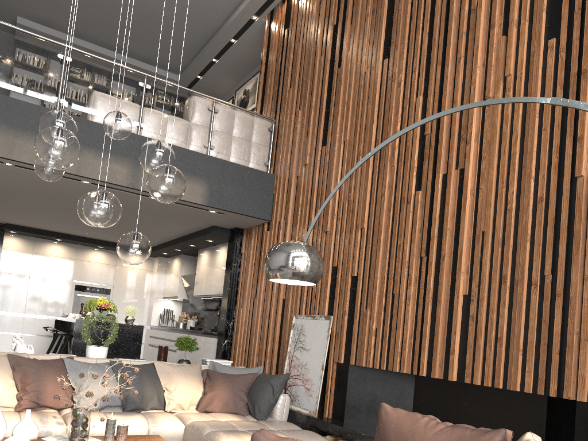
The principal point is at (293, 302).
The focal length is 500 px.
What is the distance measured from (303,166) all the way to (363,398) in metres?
2.79

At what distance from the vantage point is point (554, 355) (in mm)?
3038

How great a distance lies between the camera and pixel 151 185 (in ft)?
10.1

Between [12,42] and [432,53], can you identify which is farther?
[12,42]

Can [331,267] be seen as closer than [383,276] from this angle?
No

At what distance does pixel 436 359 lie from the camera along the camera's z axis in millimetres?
3803

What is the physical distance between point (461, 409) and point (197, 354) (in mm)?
4585

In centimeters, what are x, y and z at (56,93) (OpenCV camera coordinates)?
(-426, -374, 901)

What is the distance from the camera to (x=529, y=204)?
3.29 meters

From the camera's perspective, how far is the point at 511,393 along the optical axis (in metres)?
3.76

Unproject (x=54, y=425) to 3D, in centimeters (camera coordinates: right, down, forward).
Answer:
(-187, 96, 391)

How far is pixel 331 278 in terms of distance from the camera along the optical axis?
515cm

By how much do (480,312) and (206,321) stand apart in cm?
634

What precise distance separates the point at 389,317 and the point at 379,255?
0.58 metres

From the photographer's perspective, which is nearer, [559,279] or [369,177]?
[559,279]

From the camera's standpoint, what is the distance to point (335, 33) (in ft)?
18.6

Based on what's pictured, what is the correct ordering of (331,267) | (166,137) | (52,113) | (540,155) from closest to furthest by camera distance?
(52,113), (540,155), (331,267), (166,137)

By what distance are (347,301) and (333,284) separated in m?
0.33

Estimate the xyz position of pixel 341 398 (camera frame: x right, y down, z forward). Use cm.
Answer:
(46, 91, 479)

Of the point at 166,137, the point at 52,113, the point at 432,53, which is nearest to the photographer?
the point at 52,113

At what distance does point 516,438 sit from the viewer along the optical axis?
12.1 feet

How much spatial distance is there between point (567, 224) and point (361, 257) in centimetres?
196

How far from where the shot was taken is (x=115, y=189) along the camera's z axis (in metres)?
5.64
